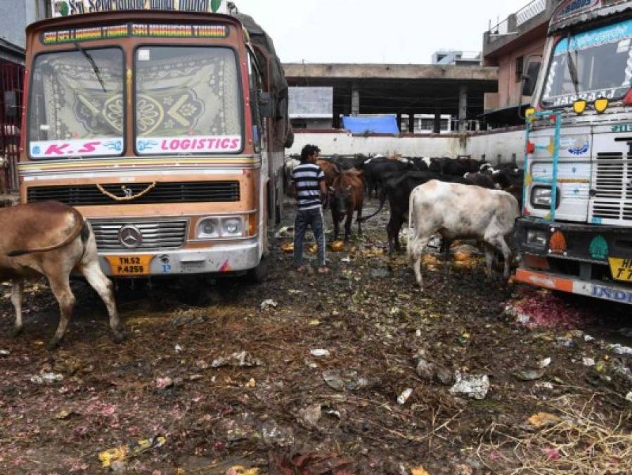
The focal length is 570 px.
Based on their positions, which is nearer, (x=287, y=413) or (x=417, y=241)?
(x=287, y=413)

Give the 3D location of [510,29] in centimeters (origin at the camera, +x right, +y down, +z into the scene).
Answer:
(961, -1027, 2797)

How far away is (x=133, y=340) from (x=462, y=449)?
10.4 feet

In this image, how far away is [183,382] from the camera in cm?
438

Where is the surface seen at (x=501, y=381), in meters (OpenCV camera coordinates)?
(1.43, 1.11, 4.38)

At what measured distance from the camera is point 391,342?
17.0 feet

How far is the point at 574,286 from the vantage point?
5301 millimetres

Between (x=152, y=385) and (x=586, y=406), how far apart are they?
317 cm

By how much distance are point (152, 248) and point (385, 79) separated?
1116 inches

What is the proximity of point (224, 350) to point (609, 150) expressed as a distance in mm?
3881

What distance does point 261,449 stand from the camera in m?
3.44

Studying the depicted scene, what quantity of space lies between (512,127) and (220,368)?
20.5 m

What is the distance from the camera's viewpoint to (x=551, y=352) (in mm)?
4906

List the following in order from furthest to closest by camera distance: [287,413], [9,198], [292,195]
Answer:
[292,195]
[9,198]
[287,413]

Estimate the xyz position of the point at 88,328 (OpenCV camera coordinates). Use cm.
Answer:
(-226, 90, 561)

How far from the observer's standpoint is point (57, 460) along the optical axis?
336 cm

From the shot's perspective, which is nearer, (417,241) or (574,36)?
(574,36)

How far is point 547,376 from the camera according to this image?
4453mm

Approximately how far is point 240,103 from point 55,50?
1.95 m

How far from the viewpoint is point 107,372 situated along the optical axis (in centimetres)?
459

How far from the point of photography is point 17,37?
14.1m

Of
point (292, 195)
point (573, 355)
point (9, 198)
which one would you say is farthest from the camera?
point (292, 195)

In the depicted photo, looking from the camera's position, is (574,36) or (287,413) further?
(574,36)
